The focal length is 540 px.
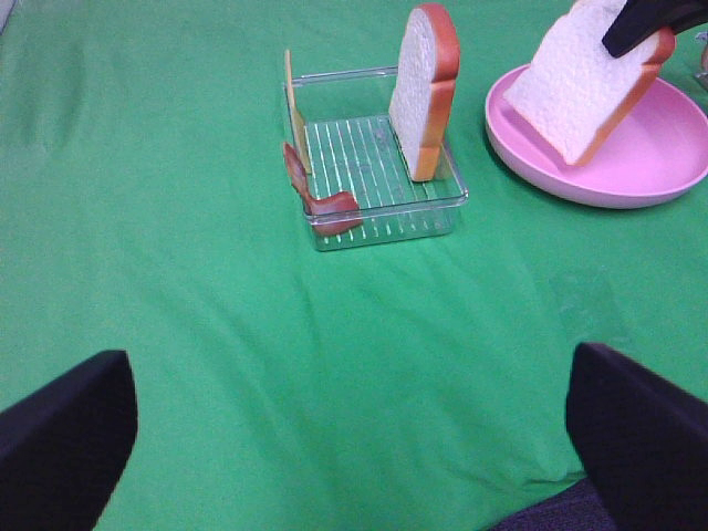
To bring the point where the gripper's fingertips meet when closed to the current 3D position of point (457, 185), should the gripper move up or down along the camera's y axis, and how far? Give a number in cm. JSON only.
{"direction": "up", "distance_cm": 7.9}

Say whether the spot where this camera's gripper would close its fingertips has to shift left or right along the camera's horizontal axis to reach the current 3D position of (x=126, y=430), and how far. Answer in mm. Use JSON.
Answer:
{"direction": "left", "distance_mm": 47}

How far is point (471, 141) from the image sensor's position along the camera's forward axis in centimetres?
55.6

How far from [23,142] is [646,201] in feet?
1.951

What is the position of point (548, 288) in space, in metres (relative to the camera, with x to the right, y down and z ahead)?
(0.157, 0.038, 0.440)

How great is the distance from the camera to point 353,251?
1.525 ft

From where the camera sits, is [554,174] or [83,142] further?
[83,142]

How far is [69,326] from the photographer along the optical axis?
42.0cm

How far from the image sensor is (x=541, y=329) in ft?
1.364

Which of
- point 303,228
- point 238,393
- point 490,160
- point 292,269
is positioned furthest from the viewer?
point 490,160

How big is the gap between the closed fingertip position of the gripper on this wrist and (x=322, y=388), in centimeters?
27.5

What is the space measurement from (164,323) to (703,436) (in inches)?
15.51

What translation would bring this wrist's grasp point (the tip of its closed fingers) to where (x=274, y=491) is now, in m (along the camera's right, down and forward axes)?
(-0.048, 0.124, 0.222)

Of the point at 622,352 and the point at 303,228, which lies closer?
the point at 622,352

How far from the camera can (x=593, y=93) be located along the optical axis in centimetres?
46.1

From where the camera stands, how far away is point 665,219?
48.6 centimetres

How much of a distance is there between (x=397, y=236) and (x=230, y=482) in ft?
0.759

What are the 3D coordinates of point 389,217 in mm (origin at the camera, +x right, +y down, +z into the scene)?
(32, -20, 456)

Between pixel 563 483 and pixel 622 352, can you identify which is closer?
pixel 563 483

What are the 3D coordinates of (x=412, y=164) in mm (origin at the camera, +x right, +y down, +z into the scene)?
(56, -72, 507)

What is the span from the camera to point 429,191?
20.02 inches

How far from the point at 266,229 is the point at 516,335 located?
0.226m

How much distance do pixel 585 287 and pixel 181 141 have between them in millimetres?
405

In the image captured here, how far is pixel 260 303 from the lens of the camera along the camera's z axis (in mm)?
432

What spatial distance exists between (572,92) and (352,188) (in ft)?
0.692

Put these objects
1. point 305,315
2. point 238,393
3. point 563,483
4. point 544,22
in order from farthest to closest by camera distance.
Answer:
point 544,22, point 305,315, point 238,393, point 563,483

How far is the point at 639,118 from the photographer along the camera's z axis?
562mm
